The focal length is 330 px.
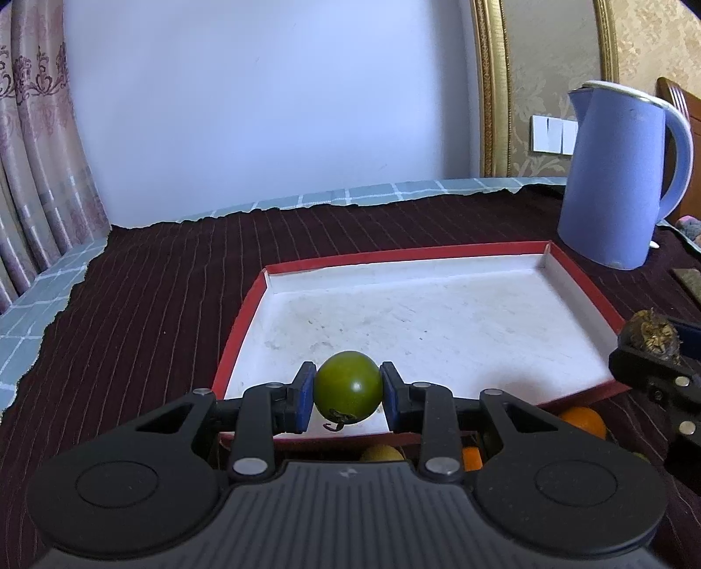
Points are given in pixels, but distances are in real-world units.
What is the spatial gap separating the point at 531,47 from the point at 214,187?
0.92m

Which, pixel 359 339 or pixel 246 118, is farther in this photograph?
pixel 246 118

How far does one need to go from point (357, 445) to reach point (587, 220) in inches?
14.99

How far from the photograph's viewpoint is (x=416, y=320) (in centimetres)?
28.7

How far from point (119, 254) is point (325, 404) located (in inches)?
22.37

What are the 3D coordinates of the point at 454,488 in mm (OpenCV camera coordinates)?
(21, 39, 53)

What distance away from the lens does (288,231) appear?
473 mm

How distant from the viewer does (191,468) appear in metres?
0.06

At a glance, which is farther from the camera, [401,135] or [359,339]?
[401,135]

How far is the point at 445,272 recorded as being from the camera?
329 millimetres

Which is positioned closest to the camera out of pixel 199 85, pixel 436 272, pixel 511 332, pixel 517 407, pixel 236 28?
pixel 517 407

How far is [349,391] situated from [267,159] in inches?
32.86

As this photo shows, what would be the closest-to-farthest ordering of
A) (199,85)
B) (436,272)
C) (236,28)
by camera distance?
(436,272) < (236,28) < (199,85)

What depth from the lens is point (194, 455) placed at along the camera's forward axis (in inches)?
2.38

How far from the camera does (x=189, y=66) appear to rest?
0.66m

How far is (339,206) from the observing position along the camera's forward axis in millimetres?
524

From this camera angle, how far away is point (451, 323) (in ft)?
0.91

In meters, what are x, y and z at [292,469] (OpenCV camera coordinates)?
(-0.012, 0.038, 0.062)

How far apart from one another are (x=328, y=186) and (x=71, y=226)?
894mm

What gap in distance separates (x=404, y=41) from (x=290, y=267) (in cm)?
68.0

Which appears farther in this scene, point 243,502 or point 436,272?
point 436,272

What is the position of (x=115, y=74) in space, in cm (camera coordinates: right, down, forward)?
(-70.8, -66.2, 64.2)

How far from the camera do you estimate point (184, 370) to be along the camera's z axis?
0.865 feet
